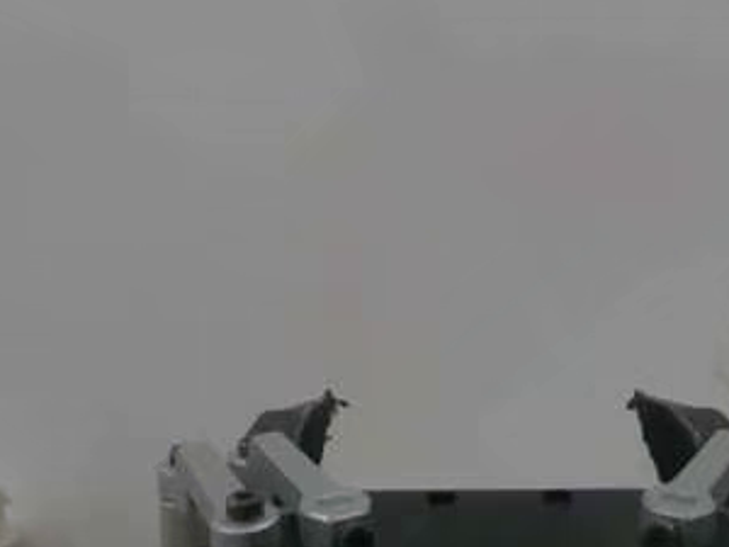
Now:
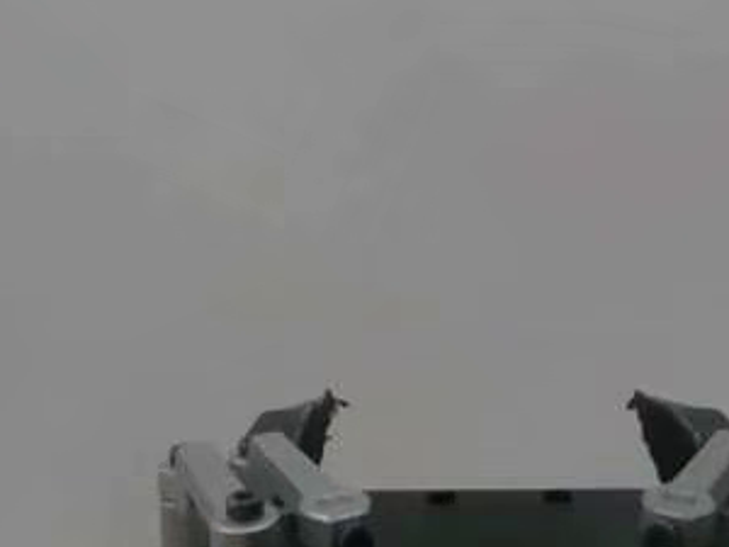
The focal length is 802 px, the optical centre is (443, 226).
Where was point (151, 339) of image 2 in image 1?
[106, 258]
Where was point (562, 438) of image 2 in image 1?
[504, 368]
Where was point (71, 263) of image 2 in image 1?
[27, 181]
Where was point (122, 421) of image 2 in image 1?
[75, 338]
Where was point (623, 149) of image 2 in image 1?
[576, 92]
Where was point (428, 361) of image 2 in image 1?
[379, 289]
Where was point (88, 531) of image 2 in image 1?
[39, 443]
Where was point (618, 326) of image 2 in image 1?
[563, 264]
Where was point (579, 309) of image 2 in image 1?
[526, 246]
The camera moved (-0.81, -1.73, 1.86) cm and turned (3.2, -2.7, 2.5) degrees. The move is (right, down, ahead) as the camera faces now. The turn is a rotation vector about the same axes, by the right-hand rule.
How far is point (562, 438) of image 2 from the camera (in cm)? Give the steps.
Same point in image 1: (504, 368)
Lens distortion: small
With the camera's turn undone = (504, 368) rotated by (-3.2, 2.7, -2.5) degrees = (550, 412)
Disparity in y = 412 - 438 = -26 px
Pixels from centre = 412 - 226 = 186 px
Depth = (focal length × move down - pixels from centre × move ahead) / disparity = (802 × (-1.73) - 186 × 1.86) / (-26) = (-1387.46 - 345.96) / (-26) = -1733.42 / (-26) = 66.7 cm
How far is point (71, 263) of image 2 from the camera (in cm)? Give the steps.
Same point in image 1: (27, 181)
Lens distortion: small
With the camera's turn undone = (27, 181) rotated by (-3.2, 2.7, -2.5) degrees = (74, 243)
Disparity in y = 243 - 263 = -20 px
Pixels from centre = 243 - 226 = 17 px
Depth = (focal length × move down - pixels from centre × move ahead) / disparity = (802 × (-1.73) - 17 × 1.86) / (-20) = (-1387.46 - 31.62) / (-20) = -1419.08 / (-20) = 71.0 cm
